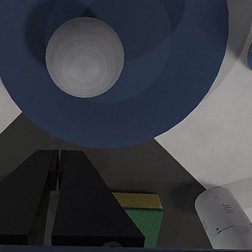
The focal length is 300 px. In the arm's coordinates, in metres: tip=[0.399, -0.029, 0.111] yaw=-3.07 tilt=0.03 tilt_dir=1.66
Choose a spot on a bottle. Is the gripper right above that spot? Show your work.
Bottle: at (226, 221)
Spot straight below the gripper: (72, 75)
Offset right in the picture: about 0.170 m
Offset up in the picture: about -0.170 m
Picture right, in the arm's axes = (cos(yaw), sin(yaw)) = (cos(-3.07), sin(-3.07)) = (-0.997, -0.072)
Picture up, in the arm's axes = (-sin(yaw), cos(yaw)) = (0.072, -0.997)
Move = offset right * picture right + offset up * picture up = 0.170 * (-0.997, -0.072) + (-0.170) * (0.072, -0.997) = (-0.182, 0.157) m
New position = tip + move = (0.399, -0.029) + (-0.182, 0.157) = (0.217, 0.128) m
Length of the move = sqrt((-0.182)^2 + 0.157^2) = 0.240 m
Lined up (within 0.02 m)? 0.240 >= 0.02, so no
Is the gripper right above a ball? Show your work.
Ball: at (84, 57)
Spot straight below the gripper: (72, 75)
Offset right in the picture: about 0.010 m
Offset up in the picture: about 0.014 m
Picture right, in the arm's axes = (cos(yaw), sin(yaw)) = (cos(-3.07), sin(-3.07)) = (-0.997, -0.072)
Picture up, in the arm's axes = (-sin(yaw), cos(yaw)) = (0.072, -0.997)
Move = offset right * picture right + offset up * picture up = 0.010 * (-0.997, -0.072) + 0.014 * (0.072, -0.997) = (-0.009, -0.015) m
New position = tip + move = (0.399, -0.029) + (-0.009, -0.015) = (0.390, -0.044) m
Length of the move = sqrt((-0.009)^2 + (-0.015)^2) = 0.017 m
Lined up (within 0.02 m)? 0.017 < 0.02, so yes
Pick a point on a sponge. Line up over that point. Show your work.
Sponge: at (143, 214)
Spot straight below the gripper: (72, 75)
Offset right in the picture: about 0.083 m
Offset up in the picture: about -0.182 m
Picture right, in the arm's axes = (cos(yaw), sin(yaw)) = (cos(-3.07), sin(-3.07)) = (-0.997, -0.072)
Picture up, in the arm's axes = (-sin(yaw), cos(yaw)) = (0.072, -0.997)
Move = offset right * picture right + offset up * picture up = 0.083 * (-0.997, -0.072) + (-0.182) * (0.072, -0.997) = (-0.096, 0.175) m
New position = tip + move = (0.399, -0.029) + (-0.096, 0.175) = (0.303, 0.146) m
Length of the move = sqrt((-0.096)^2 + 0.175^2) = 0.200 m
Lined up before the move (within 0.02 m)? 0.200 >= 0.02, so no
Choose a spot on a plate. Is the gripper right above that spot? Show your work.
Plate: at (148, 81)
Spot straight below the gripper: (72, 75)
Offset right in the picture: about 0.075 m
Offset up in the picture: about -0.026 m
Picture right, in the arm's axes = (cos(yaw), sin(yaw)) = (cos(-3.07), sin(-3.07)) = (-0.997, -0.072)
Picture up, in the arm's axes = (-sin(yaw), cos(yaw)) = (0.072, -0.997)
Move = offset right * picture right + offset up * picture up = 0.075 * (-0.997, -0.072) + (-0.026) * (0.072, -0.997) = (-0.077, 0.021) m
New position = tip + move = (0.399, -0.029) + (-0.077, 0.021) = (0.322, -0.008) m
Length of the move = sqrt((-0.077)^2 + 0.021^2) = 0.080 m
Lined up (within 0.02 m)? 0.080 >= 0.02, so no
